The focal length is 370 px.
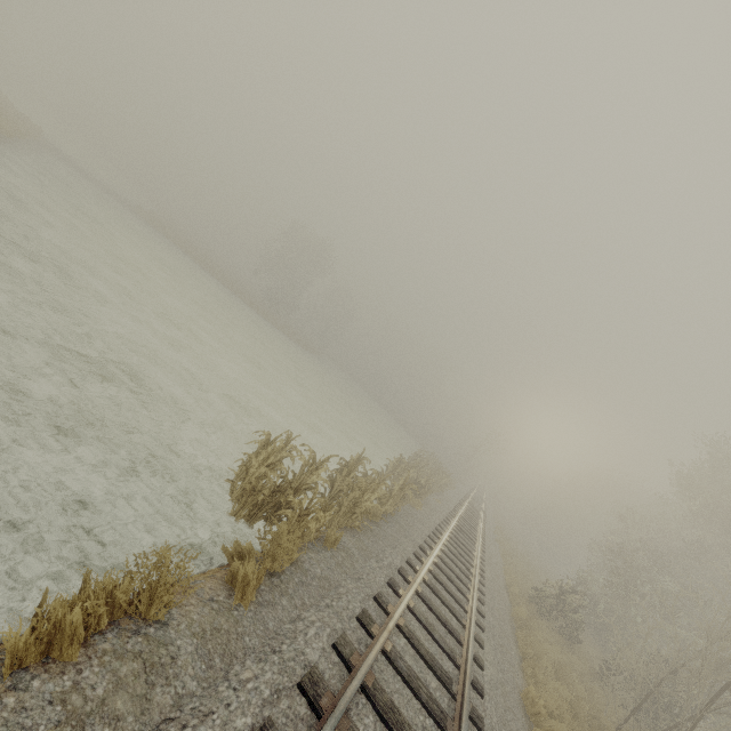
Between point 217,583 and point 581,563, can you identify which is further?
point 581,563

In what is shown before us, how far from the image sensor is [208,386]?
12.2 meters

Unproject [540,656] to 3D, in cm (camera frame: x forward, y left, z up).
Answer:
(1223, -587, -973)

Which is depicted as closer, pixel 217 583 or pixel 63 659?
pixel 63 659

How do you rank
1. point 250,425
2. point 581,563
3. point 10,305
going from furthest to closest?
point 581,563 → point 250,425 → point 10,305

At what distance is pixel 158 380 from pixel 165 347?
9.20ft

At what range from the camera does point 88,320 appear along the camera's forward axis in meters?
9.70

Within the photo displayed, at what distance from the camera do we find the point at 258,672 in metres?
3.88

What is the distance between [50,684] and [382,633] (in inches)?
169

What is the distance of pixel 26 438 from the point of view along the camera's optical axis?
5297 millimetres

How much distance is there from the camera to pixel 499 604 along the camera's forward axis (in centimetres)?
1330

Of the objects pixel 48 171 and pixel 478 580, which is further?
pixel 48 171

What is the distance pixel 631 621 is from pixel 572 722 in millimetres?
12274

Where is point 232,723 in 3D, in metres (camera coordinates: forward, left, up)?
(3.22, 1.17, -3.16)

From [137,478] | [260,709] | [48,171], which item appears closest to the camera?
[260,709]

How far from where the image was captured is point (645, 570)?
20.8 m

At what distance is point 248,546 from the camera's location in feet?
18.2

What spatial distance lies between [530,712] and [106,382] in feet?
39.1

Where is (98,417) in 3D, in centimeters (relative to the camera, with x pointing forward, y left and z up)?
(683, 499, -97)

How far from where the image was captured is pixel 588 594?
21.6 metres

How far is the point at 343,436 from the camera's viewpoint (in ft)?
70.5
